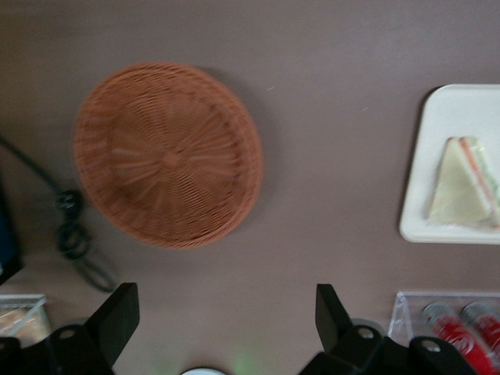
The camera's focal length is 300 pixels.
(1) Range to the cream tray at x=457, y=113, in cm?
Solution: 46.4 centimeters.
(2) Tell me if the round reddish-brown wicker basket at x=168, y=152 would slide into a 10 centimeters opening without touching the sides.
Solution: No.
